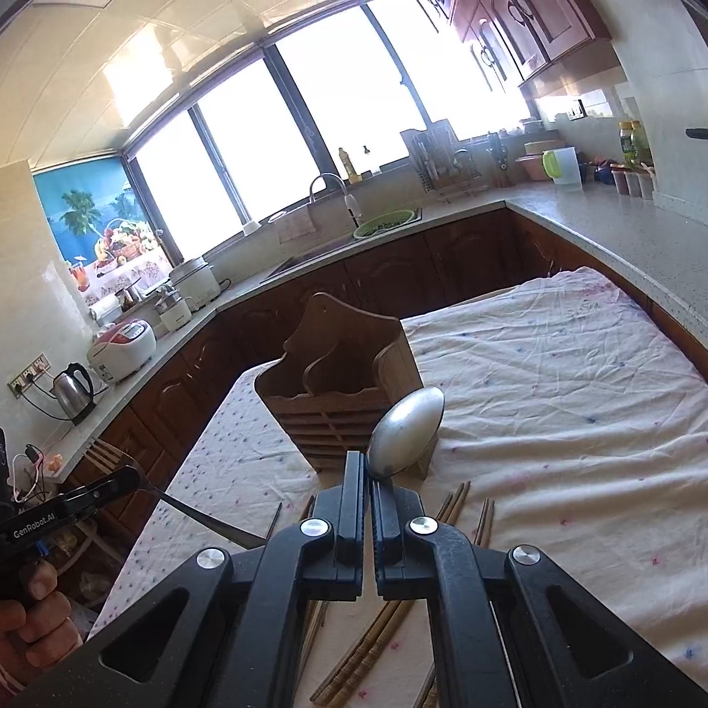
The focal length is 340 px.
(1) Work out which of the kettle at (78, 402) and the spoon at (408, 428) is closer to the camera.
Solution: The spoon
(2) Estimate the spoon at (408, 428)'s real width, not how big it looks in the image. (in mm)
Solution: 18 mm
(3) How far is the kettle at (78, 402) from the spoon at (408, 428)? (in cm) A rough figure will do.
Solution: 152 cm
